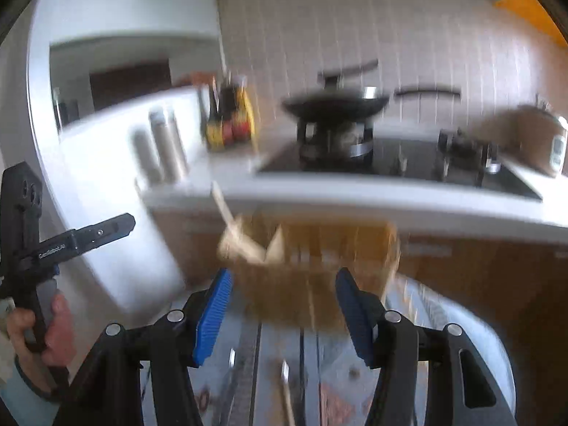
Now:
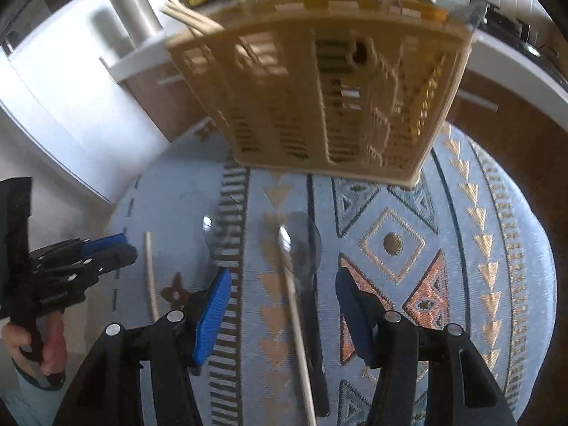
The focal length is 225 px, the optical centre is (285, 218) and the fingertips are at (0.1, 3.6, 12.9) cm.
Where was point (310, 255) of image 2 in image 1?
[300, 382]
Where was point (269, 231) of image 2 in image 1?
[274, 366]
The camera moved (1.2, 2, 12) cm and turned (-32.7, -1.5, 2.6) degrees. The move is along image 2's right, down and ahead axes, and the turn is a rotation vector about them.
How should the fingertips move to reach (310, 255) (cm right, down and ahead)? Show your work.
Match in image 1: (300, 382)
Lens distortion: too large to triangulate
Depth ≈ 17.6 cm
Right of the camera = (x − centre x) × depth ÷ focal length = (310 − 285) × 17.6 ÷ 225 = 2.0 cm
Down from the camera = (y − centre y) × depth ÷ focal length = (255 − 218) × 17.6 ÷ 225 = 2.9 cm
From the fingertips = (right, down, depth) − fingertips = (2.0, 2.9, 17.6) − (0.1, 3.6, 12.9) = (1.9, -0.7, 4.7) cm
Between the fingers? no
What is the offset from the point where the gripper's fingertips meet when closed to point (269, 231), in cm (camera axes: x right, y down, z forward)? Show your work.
Match in image 1: (274, 366)
Lens distortion: large, but it mostly cancels out here
With the camera's turn undone = (274, 366) rotated by (32.7, 1.5, -2.6) degrees = (284, 221)
Disparity in x = 284 − 269 = 15 px
Pixels from centre = 284 − 285 = -1 px
Depth = (focal length × move right − pixels from centre × move ahead) ÷ disparity = (225 × 1.2 − (-1) × 12) ÷ 15 = (270 − (-12)) ÷ 15 = 282 ÷ 15 = 18.8 cm
Right of the camera = (x − centre x) × depth ÷ focal length = (269 − 285) × 18.8 ÷ 225 = -1.3 cm
Down from the camera = (y − centre y) × depth ÷ focal length = (231 − 218) × 18.8 ÷ 225 = 1.1 cm
From the fingertips = (right, down, depth) − fingertips = (-1.3, 1.1, 18.8) − (0.1, 3.6, 12.9) = (-1.4, -2.5, 5.9) cm
Between the fingers? no
